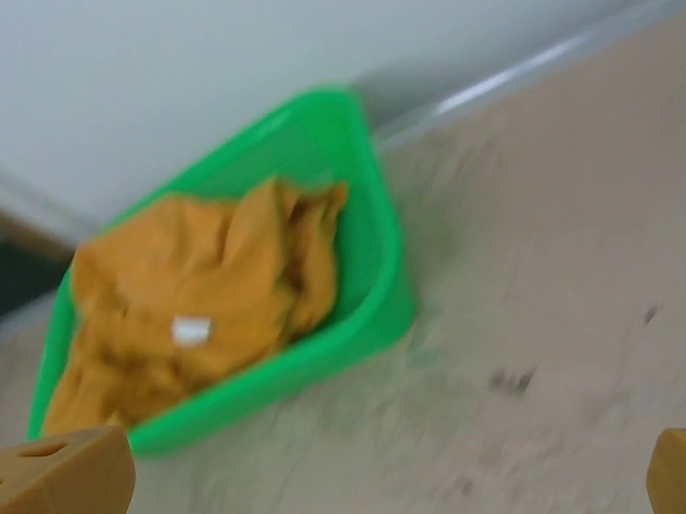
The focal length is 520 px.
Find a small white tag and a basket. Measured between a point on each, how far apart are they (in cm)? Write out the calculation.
Small white tag: pixel (193, 331), depth: about 42.3 cm
Basket: pixel (314, 141), depth: about 49.7 cm
Difference in the image plane: about 19.6 cm
Depth difference = 49.7 - 42.3 = 7.4 cm
Distance = sqrt(difference in the image plane^2 + depth difference^2) = sqrt(19.6^2 + 7.4^2) = 21.0 cm
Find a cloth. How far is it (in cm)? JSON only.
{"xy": [245, 266], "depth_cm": 43.3}
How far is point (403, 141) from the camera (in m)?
0.524
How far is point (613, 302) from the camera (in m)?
0.344
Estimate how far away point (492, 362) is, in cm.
36.8
